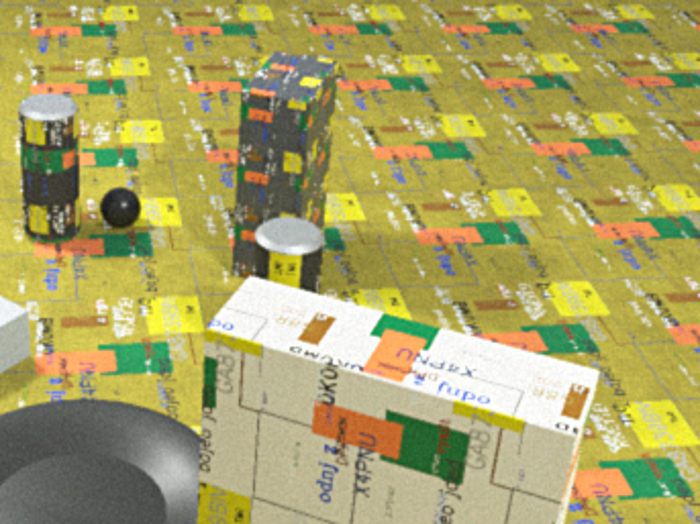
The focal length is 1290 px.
> What is the distance between the camera and the can seen at <50, 168>, in centimeters?
Approximately 115 cm
> Given the surface at <409, 323> and the surface at <564, 43>, return the one closer to the camera.
The surface at <409, 323>
> Is the surface at <223, 158> in excess of 200 cm from the lens?
Nope
> Please tell me the depth of the surface at <672, 135> as seen from the camera. Give it in centimeters.
Approximately 153 cm
> what depth is the surface at <335, 433> at
Give it in centimeters.
Approximately 61 cm
> Distance of the surface at <537, 217> from the lens, in centimeters?
Approximately 133 cm
> The can seen at <50, 168> from the surface at <564, 43>, distance, in centimeters?
Approximately 85 cm
